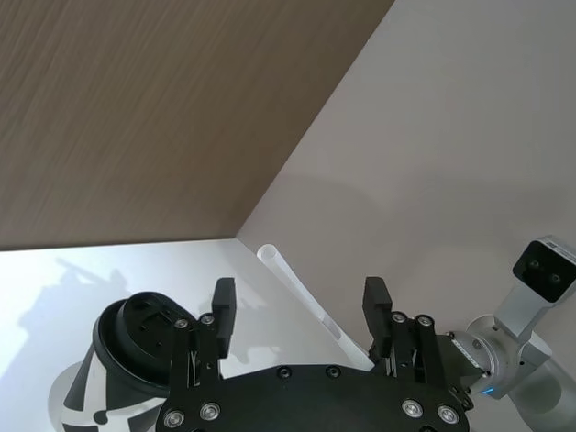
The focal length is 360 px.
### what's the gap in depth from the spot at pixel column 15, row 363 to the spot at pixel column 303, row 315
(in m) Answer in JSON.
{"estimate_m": 0.429}

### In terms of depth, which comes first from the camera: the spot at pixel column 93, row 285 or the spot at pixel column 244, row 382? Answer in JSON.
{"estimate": "spot at pixel column 244, row 382"}

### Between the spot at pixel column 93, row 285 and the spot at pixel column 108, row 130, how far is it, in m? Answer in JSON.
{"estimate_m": 0.183}

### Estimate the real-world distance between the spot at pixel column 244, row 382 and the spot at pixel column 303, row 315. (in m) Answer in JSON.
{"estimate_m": 0.613}

